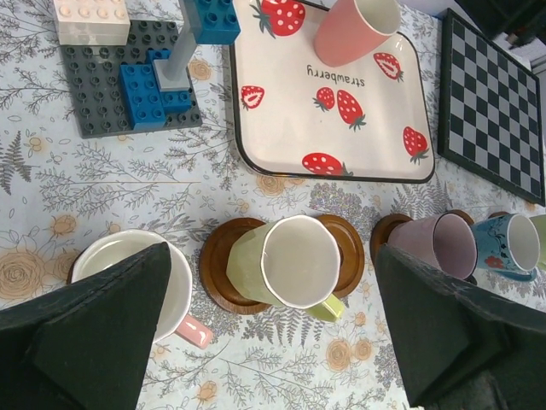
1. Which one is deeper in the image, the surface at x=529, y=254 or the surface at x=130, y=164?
surface at x=529, y=254
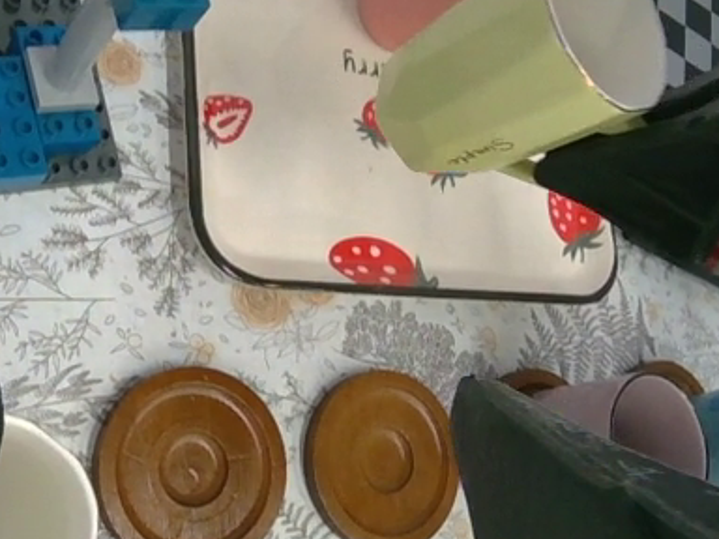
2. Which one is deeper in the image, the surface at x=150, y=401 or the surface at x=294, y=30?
surface at x=294, y=30
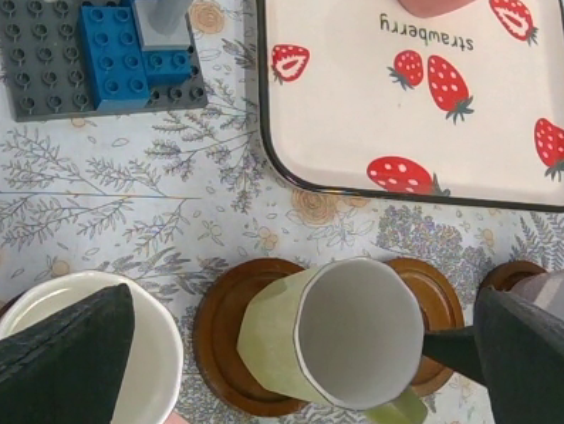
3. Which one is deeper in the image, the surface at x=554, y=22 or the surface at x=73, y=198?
surface at x=554, y=22
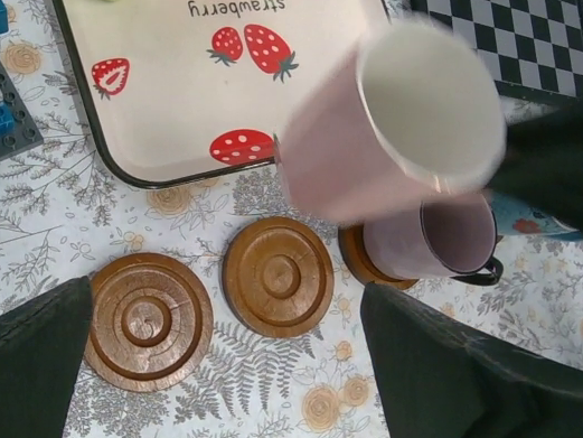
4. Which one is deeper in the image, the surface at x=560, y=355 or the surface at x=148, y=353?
surface at x=560, y=355
